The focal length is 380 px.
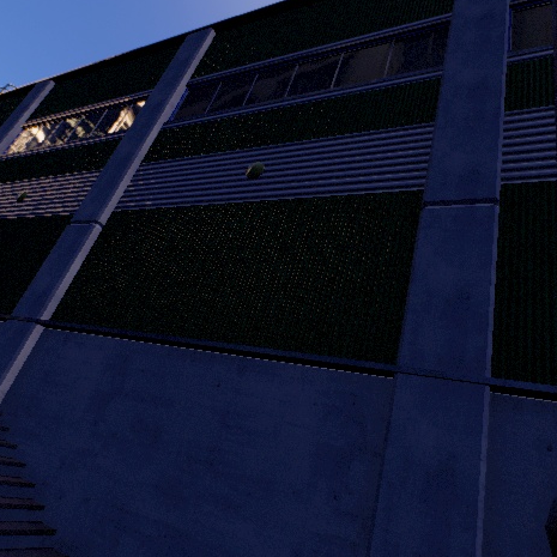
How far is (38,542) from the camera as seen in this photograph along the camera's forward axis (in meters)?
5.33

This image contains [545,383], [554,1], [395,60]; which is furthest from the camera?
[395,60]

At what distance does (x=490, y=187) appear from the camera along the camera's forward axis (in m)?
5.12

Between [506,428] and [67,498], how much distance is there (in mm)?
5875

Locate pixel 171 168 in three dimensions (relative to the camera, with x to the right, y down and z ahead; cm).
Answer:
(-244, -252, 920)

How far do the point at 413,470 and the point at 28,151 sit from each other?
1512 cm

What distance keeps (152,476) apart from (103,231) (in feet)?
18.9

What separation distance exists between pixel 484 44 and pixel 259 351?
6.52 metres

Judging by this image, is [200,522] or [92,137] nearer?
[200,522]

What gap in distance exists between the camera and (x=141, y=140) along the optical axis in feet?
33.1

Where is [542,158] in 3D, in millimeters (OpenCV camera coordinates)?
(3698, -1662, 5264)

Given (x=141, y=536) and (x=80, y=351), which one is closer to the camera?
(x=141, y=536)

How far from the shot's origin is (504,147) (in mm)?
5625

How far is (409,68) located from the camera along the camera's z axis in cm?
776

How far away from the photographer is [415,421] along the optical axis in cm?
395

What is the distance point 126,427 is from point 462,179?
6.11 m

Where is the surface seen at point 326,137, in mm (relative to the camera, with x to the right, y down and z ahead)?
(945, -2689, 7476)

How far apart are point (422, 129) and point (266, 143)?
3163mm

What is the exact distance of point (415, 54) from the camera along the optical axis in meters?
7.93

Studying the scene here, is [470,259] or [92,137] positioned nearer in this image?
[470,259]

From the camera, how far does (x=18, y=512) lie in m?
5.75

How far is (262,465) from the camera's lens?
15.1ft

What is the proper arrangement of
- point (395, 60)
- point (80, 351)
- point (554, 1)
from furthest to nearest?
point (395, 60)
point (80, 351)
point (554, 1)
